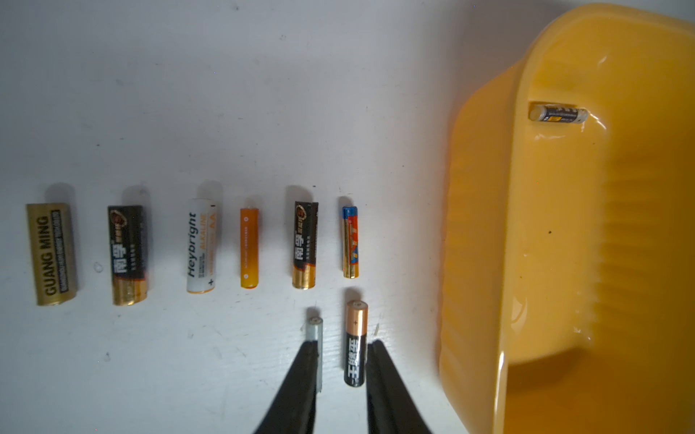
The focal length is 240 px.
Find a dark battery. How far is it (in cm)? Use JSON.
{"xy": [356, 314], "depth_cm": 15.2}
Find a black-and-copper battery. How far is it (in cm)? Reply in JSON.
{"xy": [126, 217], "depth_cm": 12.4}
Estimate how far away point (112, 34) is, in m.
0.128
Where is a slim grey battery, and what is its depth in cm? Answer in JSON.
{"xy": [315, 323], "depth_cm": 15.1}
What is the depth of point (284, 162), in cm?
14.9
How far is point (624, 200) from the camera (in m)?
0.183
